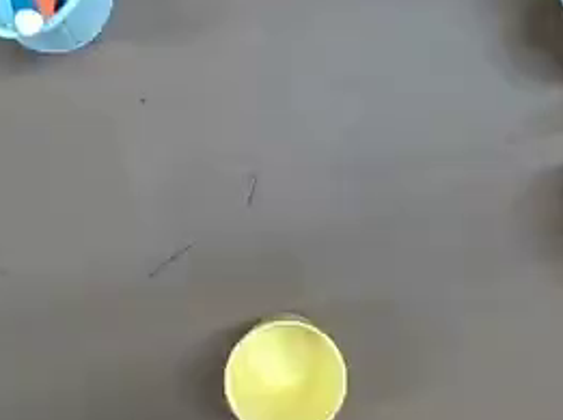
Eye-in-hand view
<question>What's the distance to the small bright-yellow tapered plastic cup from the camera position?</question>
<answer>566 millimeters</answer>
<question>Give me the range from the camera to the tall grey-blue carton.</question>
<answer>I'd need a view that shows the tall grey-blue carton, and this one doesn't.</answer>
